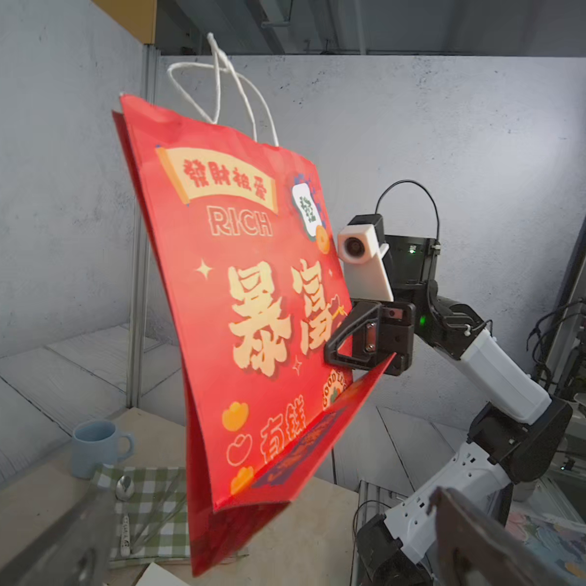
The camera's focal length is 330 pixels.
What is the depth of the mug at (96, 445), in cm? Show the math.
Actual size ≈ 10.6 cm
Opposite edges: (83, 423), (107, 464)
Size in the image = sqrt((107 - 83)^2 + (464 - 423)^2) = 48 px
Depth = focal length * actual size / size in the image = 330 * 10.6 / 48 = 72.9 cm
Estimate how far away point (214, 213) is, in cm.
19.1
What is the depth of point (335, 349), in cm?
28.9
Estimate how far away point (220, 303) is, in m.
0.186
